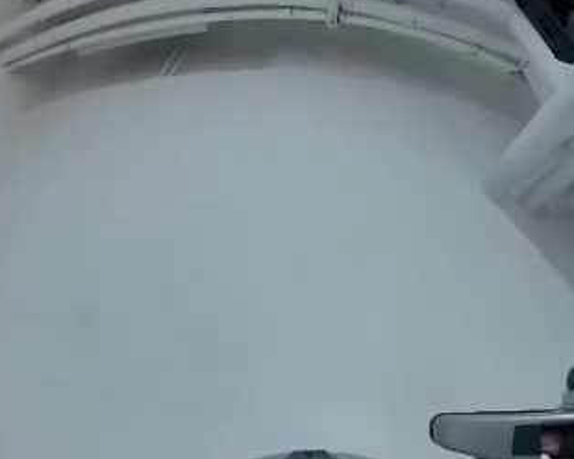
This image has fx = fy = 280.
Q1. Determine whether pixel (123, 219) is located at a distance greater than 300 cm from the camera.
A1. no

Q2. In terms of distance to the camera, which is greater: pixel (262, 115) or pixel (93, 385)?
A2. pixel (262, 115)

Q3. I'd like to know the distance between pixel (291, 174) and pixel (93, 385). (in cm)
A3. 105.9 cm

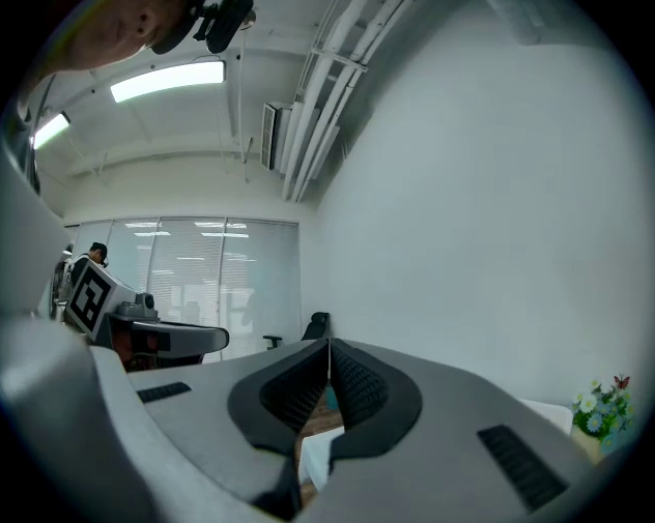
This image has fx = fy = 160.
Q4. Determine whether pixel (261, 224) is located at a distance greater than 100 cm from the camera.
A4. yes

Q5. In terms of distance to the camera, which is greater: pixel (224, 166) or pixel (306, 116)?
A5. pixel (224, 166)

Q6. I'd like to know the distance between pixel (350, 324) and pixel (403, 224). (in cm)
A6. 99.4 cm

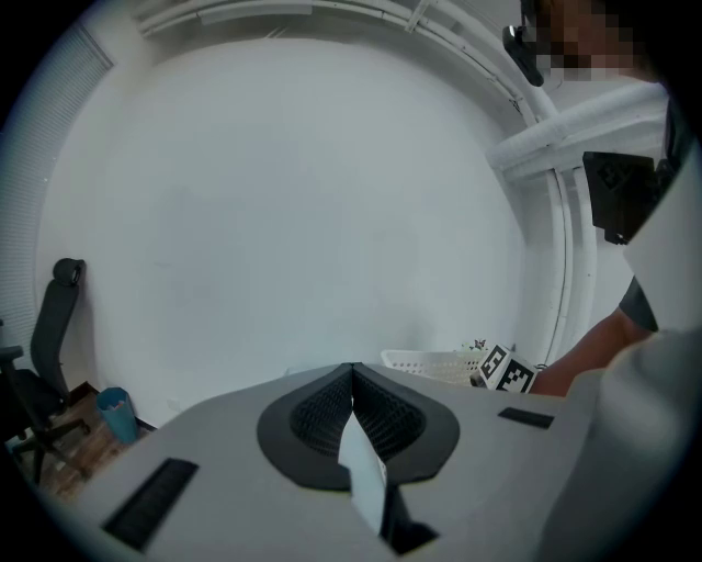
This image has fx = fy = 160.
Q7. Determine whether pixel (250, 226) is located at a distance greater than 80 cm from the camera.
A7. no

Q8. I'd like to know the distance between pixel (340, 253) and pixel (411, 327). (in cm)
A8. 44.9 cm

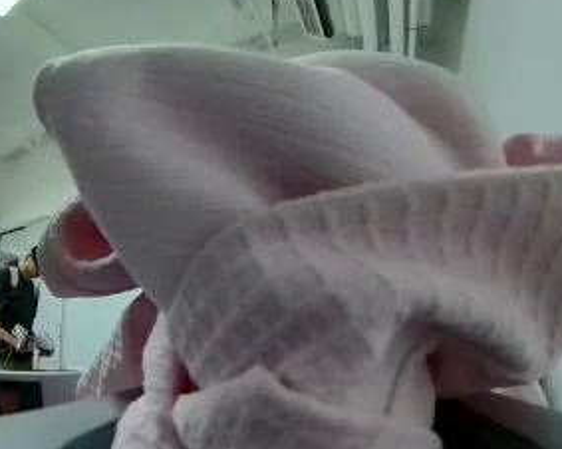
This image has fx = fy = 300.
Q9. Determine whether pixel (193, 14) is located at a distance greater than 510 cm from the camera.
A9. no

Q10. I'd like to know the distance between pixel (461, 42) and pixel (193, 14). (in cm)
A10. 205.3 cm

